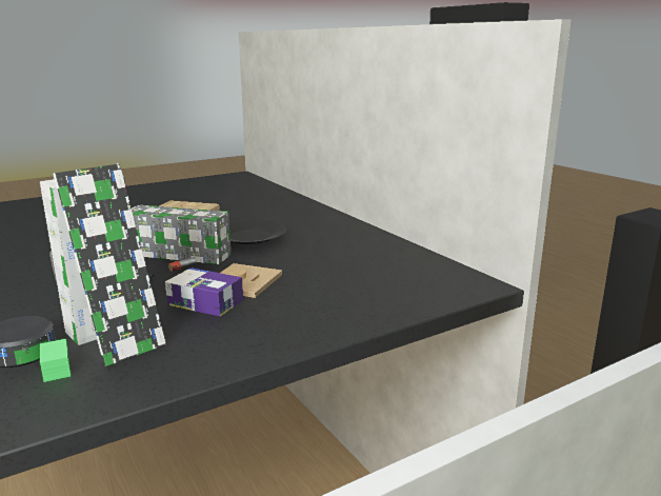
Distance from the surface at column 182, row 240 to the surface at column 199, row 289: 233 millimetres
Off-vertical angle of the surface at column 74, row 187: 19°
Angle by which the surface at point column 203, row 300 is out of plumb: 0°
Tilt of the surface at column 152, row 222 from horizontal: 90°
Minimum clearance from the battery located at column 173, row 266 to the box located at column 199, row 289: 96 millimetres
